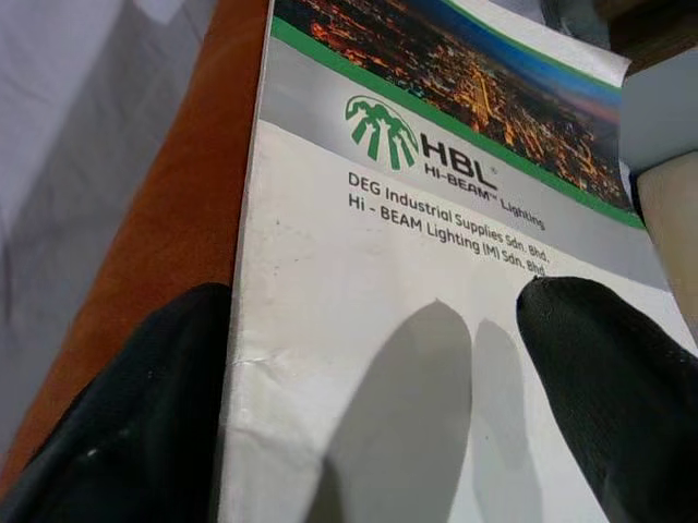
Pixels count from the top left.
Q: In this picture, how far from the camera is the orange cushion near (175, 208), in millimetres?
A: 123 millimetres
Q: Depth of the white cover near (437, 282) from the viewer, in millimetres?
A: 115 millimetres
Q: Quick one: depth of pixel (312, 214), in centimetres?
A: 10.1 centimetres
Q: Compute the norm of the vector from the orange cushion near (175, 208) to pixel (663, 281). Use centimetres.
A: 20.7 centimetres
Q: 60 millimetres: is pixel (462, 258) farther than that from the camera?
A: Yes
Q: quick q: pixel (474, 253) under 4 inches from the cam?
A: No
